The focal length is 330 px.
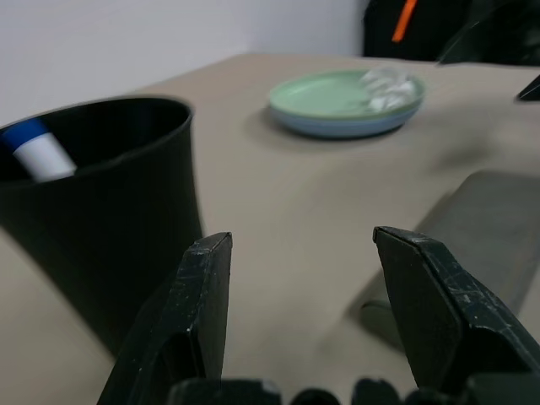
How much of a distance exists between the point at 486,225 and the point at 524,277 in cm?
3.9

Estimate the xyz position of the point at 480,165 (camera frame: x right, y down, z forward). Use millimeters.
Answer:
(181, -32, 285)

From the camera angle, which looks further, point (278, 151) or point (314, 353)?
point (278, 151)

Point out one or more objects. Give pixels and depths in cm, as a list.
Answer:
- small crumpled white tissue (387,84): 43.1 cm

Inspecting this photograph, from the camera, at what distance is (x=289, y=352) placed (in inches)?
6.53

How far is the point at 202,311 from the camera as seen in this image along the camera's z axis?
0.064 metres

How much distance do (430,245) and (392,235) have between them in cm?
1.5

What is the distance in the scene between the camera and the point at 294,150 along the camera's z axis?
35.2cm

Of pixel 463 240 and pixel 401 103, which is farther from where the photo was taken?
pixel 401 103

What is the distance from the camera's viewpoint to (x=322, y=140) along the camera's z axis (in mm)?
364

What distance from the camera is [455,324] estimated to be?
0.062 m

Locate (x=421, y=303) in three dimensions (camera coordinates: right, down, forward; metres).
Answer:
(0.034, 0.022, 0.074)

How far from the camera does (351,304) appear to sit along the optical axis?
0.187 m

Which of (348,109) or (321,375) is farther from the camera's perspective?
(348,109)

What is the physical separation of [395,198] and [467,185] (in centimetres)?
5.0

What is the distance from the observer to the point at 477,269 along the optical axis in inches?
6.85

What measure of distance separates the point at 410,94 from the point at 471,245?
0.892 feet

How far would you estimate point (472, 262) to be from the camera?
0.178 meters
